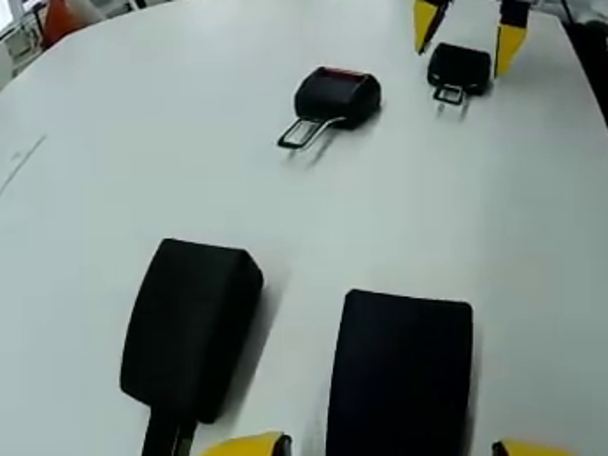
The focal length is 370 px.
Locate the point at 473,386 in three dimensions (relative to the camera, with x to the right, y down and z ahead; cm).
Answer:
(6.9, 6.7, 13.4)

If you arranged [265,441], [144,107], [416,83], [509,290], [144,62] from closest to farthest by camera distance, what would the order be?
[265,441] → [509,290] → [416,83] → [144,107] → [144,62]

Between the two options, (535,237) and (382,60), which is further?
(382,60)

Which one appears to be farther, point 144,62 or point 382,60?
point 144,62

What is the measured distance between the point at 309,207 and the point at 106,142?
0.218 meters

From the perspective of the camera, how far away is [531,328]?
0.144 m

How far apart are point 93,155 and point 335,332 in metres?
0.268

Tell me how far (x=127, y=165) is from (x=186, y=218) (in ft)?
0.312

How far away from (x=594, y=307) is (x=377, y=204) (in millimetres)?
132

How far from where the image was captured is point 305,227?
201 mm

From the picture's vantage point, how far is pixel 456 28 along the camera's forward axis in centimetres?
36.5

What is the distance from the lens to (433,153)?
225 mm

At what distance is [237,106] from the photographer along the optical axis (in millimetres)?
292

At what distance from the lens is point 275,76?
316 millimetres

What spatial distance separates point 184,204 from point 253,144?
2.49 inches

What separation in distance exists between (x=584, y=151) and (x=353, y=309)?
0.222m

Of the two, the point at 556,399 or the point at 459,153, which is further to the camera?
the point at 459,153

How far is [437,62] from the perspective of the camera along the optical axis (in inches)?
10.62

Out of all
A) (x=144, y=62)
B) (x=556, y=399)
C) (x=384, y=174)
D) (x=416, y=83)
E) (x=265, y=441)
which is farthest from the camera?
(x=144, y=62)

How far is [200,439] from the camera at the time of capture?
139mm

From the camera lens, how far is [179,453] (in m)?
0.132

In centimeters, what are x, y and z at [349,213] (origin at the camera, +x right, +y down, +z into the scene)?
(2.5, -0.8, 20.3)

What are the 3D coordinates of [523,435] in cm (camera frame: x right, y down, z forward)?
(8.7, 8.6, 11.6)
